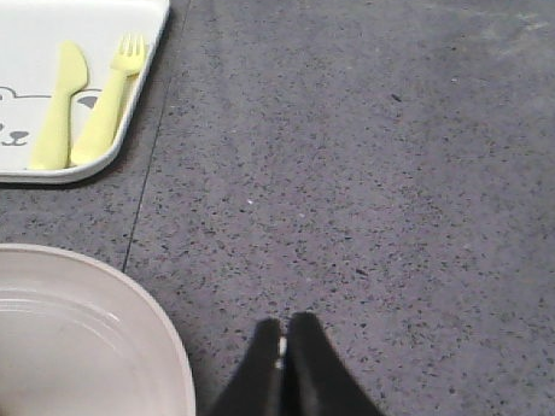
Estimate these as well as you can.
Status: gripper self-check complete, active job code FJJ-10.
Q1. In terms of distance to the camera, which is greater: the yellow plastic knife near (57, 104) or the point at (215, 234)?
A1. The yellow plastic knife near (57, 104)

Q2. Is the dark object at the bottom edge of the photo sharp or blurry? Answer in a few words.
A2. It is blurry

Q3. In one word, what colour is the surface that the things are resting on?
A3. Grey

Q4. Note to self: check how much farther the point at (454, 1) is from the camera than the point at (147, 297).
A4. 12.1 inches

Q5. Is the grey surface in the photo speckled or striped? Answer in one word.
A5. Speckled

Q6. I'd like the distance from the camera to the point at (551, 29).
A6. 20.7 inches

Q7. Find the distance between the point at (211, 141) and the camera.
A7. 15.5 inches

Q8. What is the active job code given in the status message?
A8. FJJ-10

